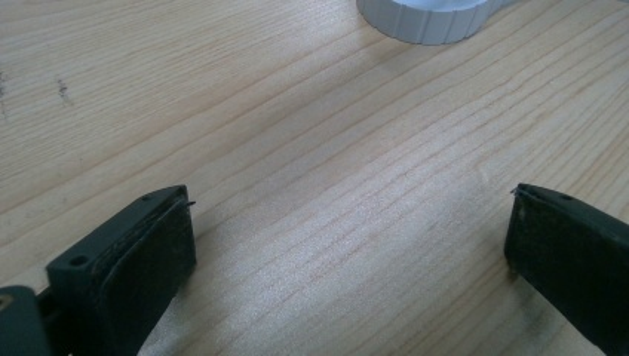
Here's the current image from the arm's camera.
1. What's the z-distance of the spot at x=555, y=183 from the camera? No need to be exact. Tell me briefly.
I'd say 105 mm.
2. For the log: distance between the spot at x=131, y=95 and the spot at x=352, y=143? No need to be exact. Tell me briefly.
Just about 87 mm.
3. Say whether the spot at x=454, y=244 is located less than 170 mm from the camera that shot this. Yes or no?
Yes
